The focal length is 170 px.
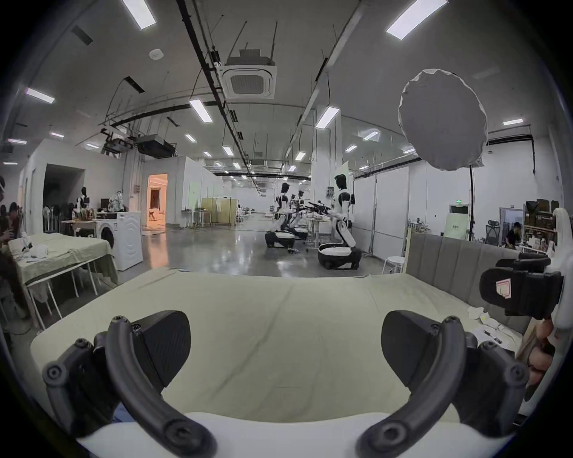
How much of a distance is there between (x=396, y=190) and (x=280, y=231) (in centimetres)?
266.1

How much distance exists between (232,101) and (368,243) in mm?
6669

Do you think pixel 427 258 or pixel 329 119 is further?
pixel 329 119

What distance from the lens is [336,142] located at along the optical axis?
225.58 inches

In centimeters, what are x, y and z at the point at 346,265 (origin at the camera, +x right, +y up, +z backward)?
(95.3, -56.9, -256.3)

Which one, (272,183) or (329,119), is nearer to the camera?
(329,119)

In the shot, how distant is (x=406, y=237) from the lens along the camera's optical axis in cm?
236.6

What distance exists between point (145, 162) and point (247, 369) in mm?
8729

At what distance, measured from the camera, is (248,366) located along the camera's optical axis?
1.224 feet

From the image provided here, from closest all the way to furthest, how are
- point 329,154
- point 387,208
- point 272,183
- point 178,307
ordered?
point 178,307, point 387,208, point 329,154, point 272,183

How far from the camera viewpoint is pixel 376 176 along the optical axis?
3.186 m

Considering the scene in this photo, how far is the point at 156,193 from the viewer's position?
5.989m

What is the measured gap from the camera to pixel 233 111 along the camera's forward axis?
5739 mm

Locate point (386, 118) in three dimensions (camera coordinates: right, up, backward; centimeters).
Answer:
(412.8, 459.6, -522.0)

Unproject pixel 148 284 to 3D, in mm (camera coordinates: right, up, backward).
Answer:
(-811, -323, -746)

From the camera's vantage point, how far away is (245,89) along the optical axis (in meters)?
2.489

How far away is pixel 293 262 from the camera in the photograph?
118.51 inches

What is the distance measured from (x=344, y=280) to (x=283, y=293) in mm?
463

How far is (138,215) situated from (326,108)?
4424 millimetres

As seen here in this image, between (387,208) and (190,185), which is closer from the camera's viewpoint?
(387,208)

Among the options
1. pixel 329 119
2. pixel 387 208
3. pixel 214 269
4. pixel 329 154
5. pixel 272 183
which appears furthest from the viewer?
pixel 272 183

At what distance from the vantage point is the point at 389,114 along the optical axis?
4856mm

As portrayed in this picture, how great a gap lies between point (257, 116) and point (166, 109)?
3995 millimetres
